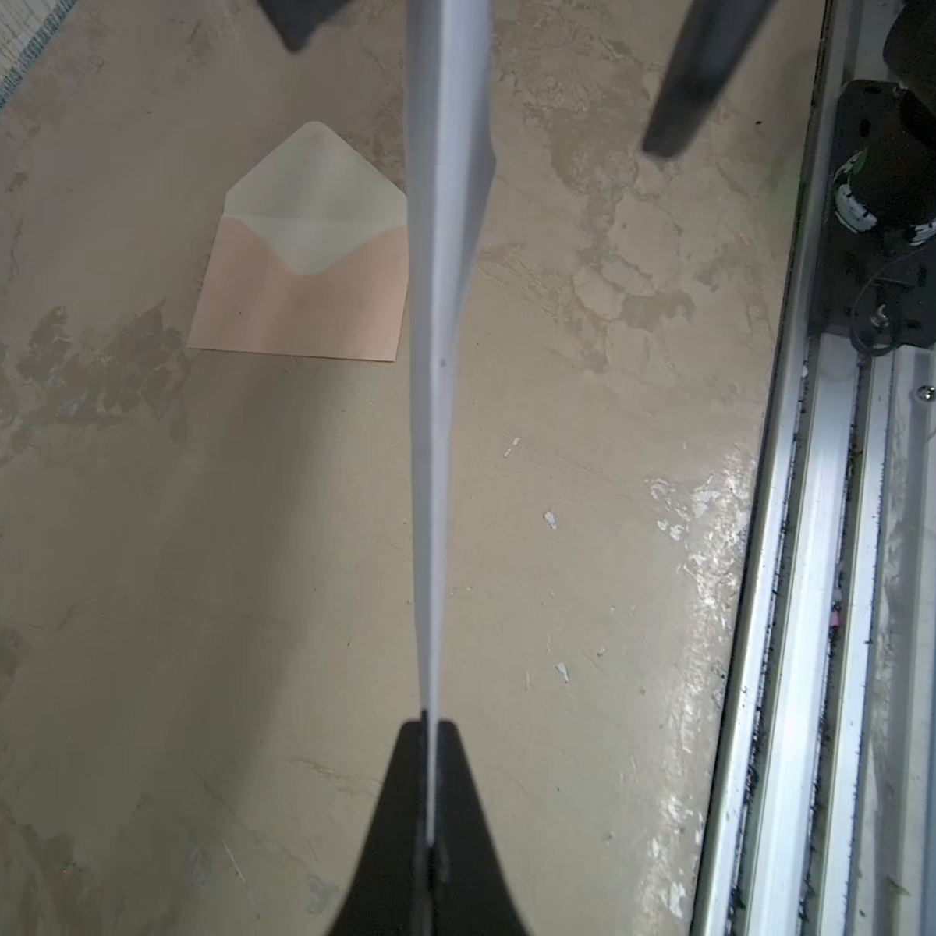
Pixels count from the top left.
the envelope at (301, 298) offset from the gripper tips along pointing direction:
340 millimeters.
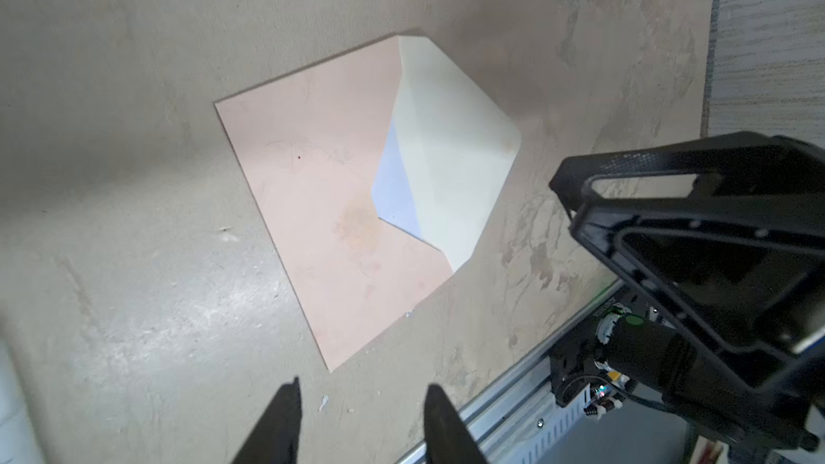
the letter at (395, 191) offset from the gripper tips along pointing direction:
145 millimeters.
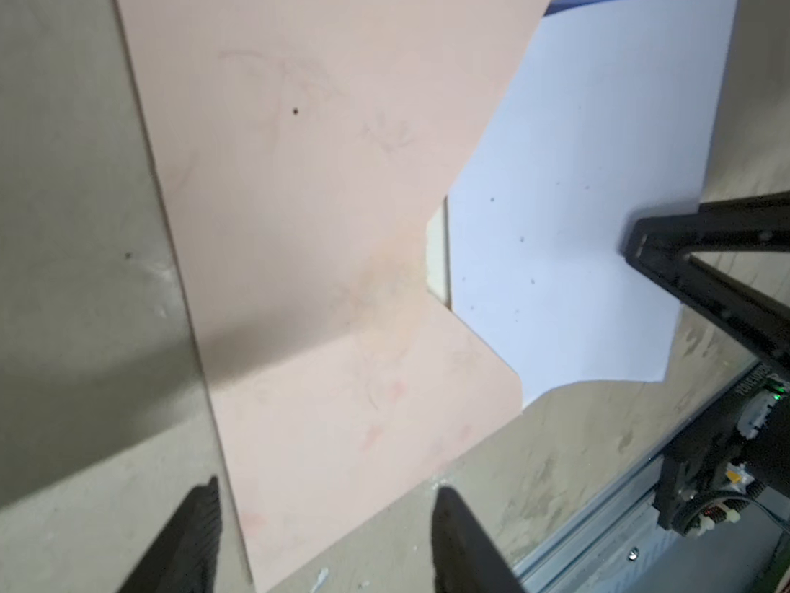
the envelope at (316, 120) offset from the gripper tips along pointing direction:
43 millimeters.
